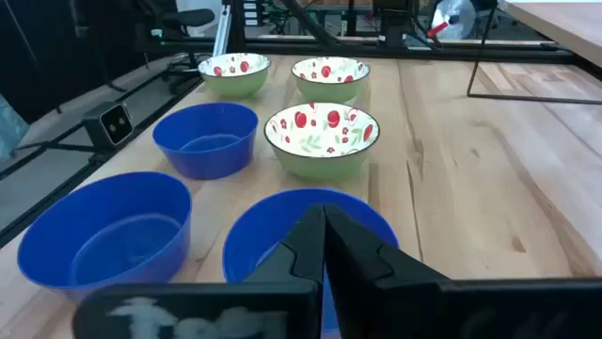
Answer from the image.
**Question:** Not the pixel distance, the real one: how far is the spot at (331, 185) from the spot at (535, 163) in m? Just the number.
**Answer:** 0.245

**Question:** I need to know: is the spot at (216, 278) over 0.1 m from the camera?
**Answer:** yes

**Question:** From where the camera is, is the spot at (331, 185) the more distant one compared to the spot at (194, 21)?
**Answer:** no

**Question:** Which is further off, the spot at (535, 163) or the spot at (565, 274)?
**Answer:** spot at (535, 163)

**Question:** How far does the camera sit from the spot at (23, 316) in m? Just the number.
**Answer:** 0.222

